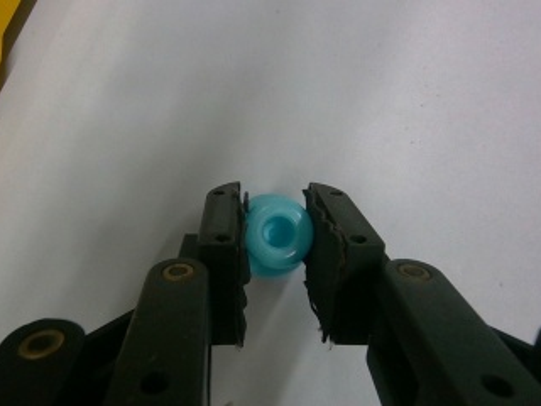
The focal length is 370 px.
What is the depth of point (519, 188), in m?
0.121
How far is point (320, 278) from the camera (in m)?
0.089
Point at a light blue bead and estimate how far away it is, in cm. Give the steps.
Pixel: (278, 234)
Endpoints: (278, 195), (278, 274)
Size in pixels = 274 - 195 = 79 px
Actual size ≈ 2.1 cm
Depth = focal length × actual size / size in pixels = 370 × 2.1 / 79 = 9.8 cm
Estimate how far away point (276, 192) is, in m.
0.129
